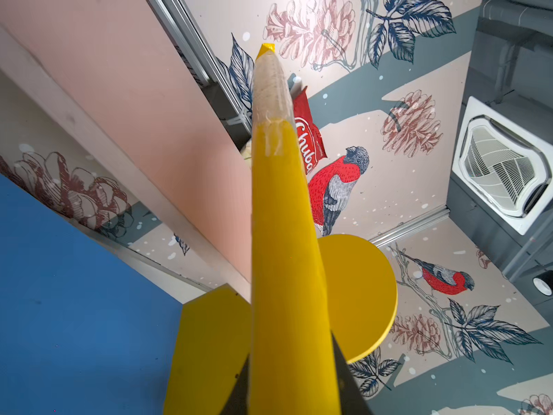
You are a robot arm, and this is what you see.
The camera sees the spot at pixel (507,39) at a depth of 1666 mm.
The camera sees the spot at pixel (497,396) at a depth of 594 mm.
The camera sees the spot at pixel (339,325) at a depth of 327 mm.
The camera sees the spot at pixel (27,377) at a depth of 260 mm.
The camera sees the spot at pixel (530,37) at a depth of 1518 mm.
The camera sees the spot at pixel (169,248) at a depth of 702 mm.
